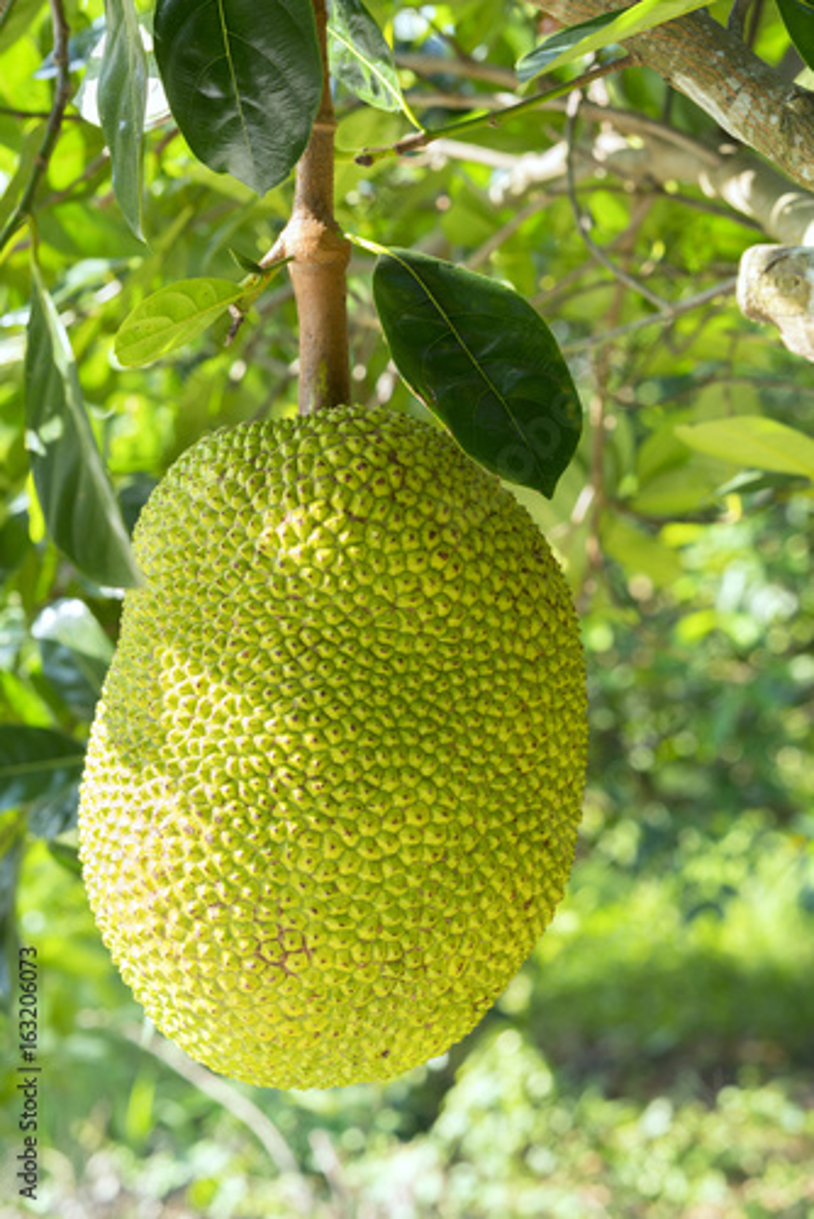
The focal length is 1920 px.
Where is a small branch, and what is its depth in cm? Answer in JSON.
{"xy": [488, 115], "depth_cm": 106.7}
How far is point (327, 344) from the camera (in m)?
1.171
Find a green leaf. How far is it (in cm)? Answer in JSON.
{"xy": [69, 454], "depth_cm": 106.5}
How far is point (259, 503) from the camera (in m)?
1.114
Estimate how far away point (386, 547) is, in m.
1.094
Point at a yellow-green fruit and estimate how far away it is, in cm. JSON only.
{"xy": [335, 749], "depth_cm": 106.1}
